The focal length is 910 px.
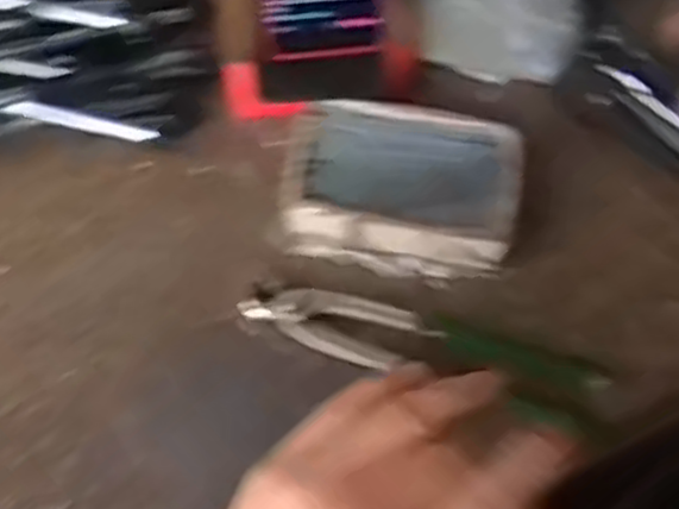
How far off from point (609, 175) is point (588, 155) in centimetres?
2.1

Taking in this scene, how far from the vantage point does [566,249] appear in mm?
543

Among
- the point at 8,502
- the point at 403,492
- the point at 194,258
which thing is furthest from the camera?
the point at 194,258

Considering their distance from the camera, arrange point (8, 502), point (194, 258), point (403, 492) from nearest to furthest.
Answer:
point (403, 492) < point (8, 502) < point (194, 258)

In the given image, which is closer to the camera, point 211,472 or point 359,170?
point 211,472

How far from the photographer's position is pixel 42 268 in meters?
0.519

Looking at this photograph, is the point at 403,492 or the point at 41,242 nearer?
the point at 403,492

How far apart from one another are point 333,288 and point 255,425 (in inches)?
3.51

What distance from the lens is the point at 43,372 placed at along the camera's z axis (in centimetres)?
49.4

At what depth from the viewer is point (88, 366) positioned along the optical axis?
49.7 centimetres

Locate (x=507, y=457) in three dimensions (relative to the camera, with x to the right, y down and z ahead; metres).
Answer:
(0.050, 0.061, 0.277)

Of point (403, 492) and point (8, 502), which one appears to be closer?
point (403, 492)

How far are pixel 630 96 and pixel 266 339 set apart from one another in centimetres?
28.2

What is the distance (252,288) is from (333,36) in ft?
0.515

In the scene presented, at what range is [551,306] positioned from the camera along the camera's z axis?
526 mm

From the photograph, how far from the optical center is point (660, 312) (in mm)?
529

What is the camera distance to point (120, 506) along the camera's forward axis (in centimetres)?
46.3

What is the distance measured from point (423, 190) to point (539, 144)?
3.62 inches

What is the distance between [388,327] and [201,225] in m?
0.128

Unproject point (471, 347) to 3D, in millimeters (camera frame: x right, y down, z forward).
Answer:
(73, 52, 508)

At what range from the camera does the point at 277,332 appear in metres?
0.501

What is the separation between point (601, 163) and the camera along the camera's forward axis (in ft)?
1.937

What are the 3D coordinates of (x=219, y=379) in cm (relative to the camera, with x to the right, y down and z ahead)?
(-6.5, 6.8, 49.5)
